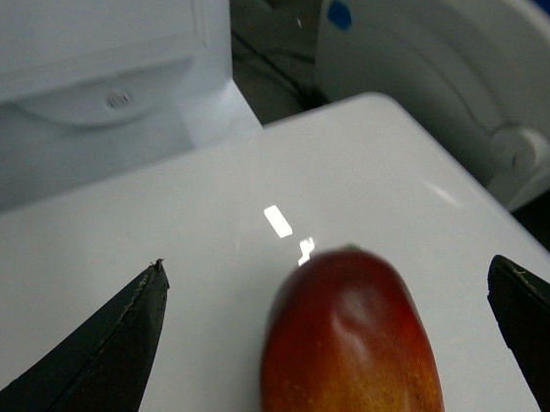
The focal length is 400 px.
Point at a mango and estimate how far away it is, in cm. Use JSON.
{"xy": [352, 343], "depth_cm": 12.9}
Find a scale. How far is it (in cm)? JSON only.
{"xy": [213, 216], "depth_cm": 23.3}
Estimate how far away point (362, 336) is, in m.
0.13
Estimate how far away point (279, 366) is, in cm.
13.5
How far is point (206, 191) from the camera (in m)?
0.24
